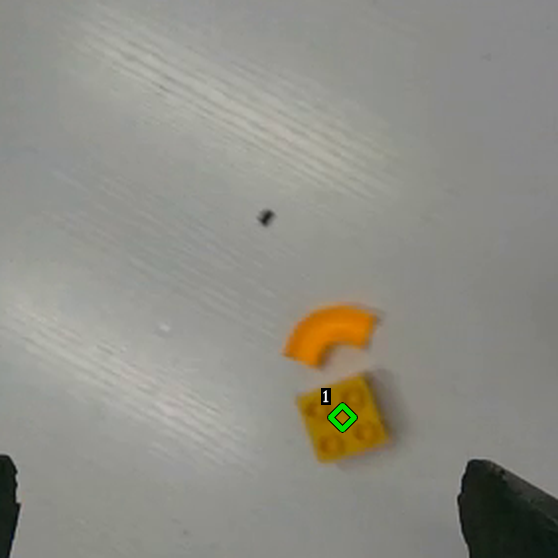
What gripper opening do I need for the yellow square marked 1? 0.032 m
